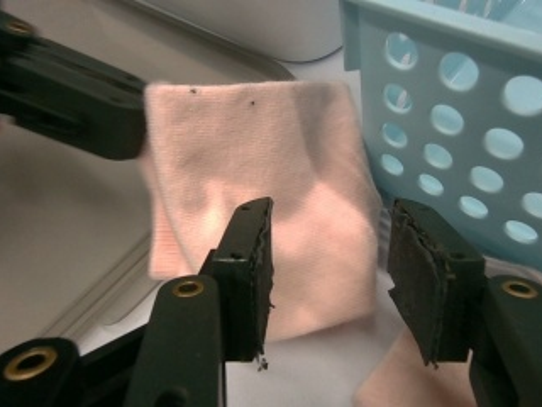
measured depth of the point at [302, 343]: 121 mm
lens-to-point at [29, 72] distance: 113 mm
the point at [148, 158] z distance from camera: 128 mm
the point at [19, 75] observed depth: 114 mm
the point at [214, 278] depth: 68 mm
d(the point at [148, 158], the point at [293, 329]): 75 mm
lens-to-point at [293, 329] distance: 116 mm
